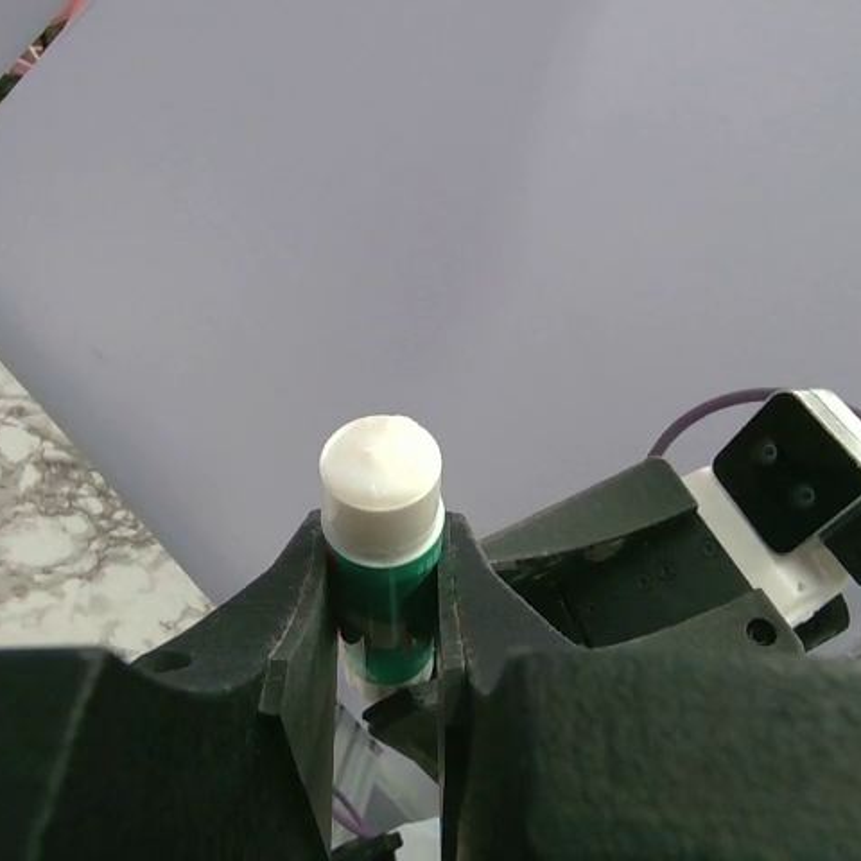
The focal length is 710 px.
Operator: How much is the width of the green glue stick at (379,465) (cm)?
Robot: approx. 1.8 cm
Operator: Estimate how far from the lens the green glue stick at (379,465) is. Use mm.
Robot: approx. 105 mm
